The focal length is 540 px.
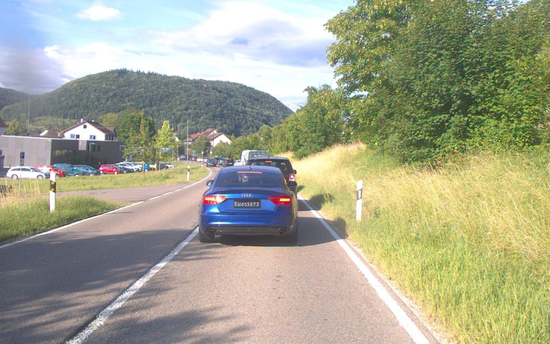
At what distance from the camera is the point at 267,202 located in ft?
30.2

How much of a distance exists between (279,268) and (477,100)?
13853mm

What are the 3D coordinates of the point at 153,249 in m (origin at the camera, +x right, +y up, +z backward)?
(-2.05, -1.25, -9.20)

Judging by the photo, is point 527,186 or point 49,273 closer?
point 49,273

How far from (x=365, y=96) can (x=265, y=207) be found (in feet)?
73.4

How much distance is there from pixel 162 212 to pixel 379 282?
32.3ft

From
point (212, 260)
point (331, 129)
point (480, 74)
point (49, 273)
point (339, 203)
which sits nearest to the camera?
point (49, 273)

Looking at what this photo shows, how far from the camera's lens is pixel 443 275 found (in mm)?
6337

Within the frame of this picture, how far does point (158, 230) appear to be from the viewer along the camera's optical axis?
11566mm

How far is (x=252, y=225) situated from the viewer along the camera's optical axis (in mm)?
9015

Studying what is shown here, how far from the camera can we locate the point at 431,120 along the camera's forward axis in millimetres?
20031

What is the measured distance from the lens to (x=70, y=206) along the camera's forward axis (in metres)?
14.3

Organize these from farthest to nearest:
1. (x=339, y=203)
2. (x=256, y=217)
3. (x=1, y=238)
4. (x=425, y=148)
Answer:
(x=425, y=148) → (x=339, y=203) → (x=1, y=238) → (x=256, y=217)

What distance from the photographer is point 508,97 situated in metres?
18.5

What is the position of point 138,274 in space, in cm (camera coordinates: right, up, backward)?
(-180, -129, -720)

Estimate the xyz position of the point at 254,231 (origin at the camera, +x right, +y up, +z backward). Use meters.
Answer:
(-0.34, -0.95, -9.09)

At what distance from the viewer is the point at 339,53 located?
87.8 ft

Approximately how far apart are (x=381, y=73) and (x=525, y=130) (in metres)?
8.30

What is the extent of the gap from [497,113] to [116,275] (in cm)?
1706

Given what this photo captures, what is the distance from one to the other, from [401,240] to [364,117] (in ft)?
63.3

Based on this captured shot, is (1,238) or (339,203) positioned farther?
(339,203)

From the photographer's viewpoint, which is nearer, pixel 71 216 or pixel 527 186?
pixel 527 186

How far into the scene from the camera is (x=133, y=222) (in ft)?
43.0
